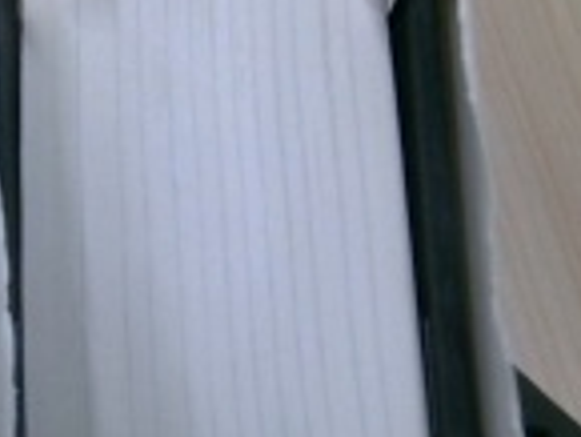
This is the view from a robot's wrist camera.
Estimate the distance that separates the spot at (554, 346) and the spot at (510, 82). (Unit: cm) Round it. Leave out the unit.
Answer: 9
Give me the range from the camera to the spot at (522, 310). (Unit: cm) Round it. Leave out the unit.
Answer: 30
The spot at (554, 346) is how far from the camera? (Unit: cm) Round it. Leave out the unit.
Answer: 30
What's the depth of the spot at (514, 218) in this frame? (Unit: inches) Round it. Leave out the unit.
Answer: 12
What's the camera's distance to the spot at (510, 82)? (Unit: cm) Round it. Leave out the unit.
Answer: 33
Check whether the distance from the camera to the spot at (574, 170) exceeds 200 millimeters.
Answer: yes
